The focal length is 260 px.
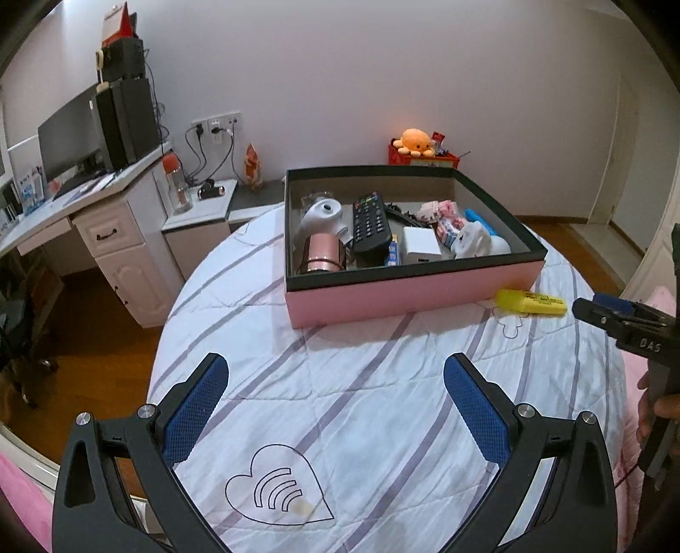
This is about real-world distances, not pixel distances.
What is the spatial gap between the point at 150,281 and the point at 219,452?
100.8cm

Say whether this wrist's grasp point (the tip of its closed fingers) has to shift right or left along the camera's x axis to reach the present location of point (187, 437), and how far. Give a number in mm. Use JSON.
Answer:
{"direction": "left", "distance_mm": 49}

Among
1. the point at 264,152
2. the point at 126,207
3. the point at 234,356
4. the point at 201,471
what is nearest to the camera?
the point at 201,471

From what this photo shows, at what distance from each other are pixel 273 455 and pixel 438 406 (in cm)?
12.4

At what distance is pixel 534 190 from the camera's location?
1.57 meters

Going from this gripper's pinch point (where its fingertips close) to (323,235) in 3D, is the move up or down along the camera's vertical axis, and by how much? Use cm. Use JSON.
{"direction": "up", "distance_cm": 7.7}

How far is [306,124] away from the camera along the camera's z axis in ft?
3.59

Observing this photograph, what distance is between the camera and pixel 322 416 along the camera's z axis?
0.549 ft

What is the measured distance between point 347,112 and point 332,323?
3.977ft

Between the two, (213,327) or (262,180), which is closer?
(213,327)

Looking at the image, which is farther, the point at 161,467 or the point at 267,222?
the point at 267,222

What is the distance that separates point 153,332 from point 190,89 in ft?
3.90

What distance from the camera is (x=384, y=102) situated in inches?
42.21

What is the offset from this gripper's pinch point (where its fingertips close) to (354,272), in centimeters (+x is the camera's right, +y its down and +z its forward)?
(1.6, -4.0, 6.8)

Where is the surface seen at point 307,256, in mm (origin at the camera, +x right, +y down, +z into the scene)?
(-23, -21, 231)

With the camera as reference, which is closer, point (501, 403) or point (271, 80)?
point (501, 403)

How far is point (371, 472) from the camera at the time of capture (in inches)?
5.36

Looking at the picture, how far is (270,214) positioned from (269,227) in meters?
0.04

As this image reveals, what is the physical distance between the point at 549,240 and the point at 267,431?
2.40 m

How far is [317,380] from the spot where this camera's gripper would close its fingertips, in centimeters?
7.2

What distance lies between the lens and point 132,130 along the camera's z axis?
0.66 metres

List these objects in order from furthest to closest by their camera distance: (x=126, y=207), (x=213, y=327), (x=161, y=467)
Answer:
(x=126, y=207) → (x=213, y=327) → (x=161, y=467)

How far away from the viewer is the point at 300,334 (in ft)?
0.73

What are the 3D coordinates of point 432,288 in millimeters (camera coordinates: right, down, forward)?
(87, 7, 220)

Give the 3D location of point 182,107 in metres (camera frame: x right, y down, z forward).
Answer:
(-0.717, -0.815, 0.882)

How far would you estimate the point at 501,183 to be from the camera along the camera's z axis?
150.3 centimetres

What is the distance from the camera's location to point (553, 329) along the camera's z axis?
20.8 centimetres
